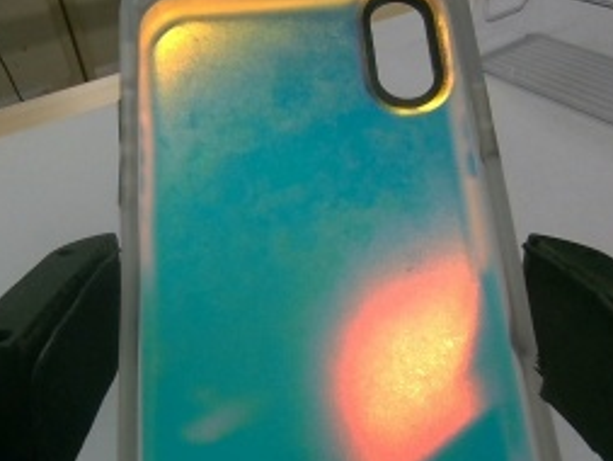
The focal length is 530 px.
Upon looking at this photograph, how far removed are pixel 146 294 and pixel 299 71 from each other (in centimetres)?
4.8

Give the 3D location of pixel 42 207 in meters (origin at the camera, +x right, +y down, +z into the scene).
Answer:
(-0.162, -0.014, 0.312)

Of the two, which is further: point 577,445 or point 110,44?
point 110,44

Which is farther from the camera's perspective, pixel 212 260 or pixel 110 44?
pixel 110 44

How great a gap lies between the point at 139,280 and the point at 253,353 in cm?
2.2

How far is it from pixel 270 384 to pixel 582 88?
15.66 inches

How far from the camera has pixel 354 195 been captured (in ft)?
0.295

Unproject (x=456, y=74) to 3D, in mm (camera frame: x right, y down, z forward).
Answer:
(26, -28, 95)

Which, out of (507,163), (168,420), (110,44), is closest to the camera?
(168,420)

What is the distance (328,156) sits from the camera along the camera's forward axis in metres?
0.092

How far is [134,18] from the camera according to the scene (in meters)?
0.095

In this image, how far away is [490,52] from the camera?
439 millimetres

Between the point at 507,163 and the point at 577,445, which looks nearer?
the point at 577,445

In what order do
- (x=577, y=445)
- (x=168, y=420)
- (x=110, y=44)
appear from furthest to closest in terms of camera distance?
(x=110, y=44) → (x=577, y=445) → (x=168, y=420)

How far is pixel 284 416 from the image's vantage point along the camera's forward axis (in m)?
0.080

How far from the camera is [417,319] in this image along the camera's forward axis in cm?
8.6

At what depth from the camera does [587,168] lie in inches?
12.91

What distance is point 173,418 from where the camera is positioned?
79 mm

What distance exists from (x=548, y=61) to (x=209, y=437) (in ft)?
1.435

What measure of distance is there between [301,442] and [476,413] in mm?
27

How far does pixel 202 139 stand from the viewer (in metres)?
0.091

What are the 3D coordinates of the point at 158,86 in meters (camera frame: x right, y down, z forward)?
(-0.027, -0.026, 0.093)
